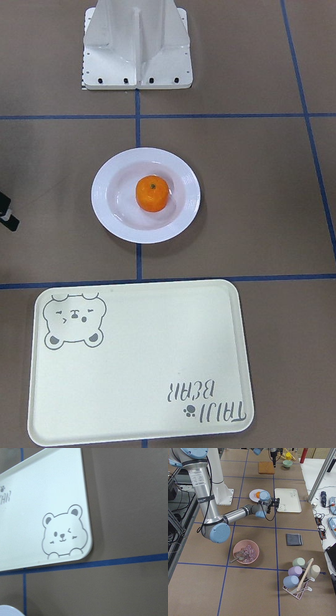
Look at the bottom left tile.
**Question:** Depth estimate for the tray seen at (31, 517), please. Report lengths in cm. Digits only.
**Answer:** 39

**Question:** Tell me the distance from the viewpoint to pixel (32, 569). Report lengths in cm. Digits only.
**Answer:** 37

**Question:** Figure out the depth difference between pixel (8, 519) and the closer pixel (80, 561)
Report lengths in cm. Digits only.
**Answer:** 14

